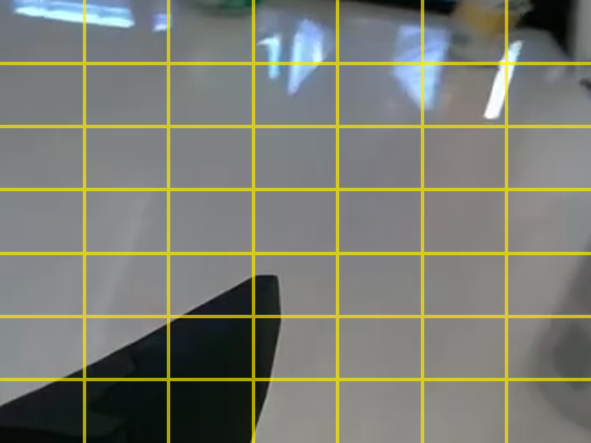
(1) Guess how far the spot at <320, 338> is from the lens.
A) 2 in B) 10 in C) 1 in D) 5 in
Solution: B)
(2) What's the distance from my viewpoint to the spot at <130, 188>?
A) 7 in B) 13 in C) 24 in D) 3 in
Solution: B)
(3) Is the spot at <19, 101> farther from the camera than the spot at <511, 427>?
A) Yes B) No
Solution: A)
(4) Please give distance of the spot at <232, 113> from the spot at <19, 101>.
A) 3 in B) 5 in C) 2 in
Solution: B)
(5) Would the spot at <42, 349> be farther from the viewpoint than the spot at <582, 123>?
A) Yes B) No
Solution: B)
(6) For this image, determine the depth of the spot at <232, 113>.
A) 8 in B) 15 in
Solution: B)
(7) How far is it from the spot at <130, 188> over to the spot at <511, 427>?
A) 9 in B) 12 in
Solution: A)
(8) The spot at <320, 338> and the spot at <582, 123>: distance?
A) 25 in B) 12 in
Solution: B)
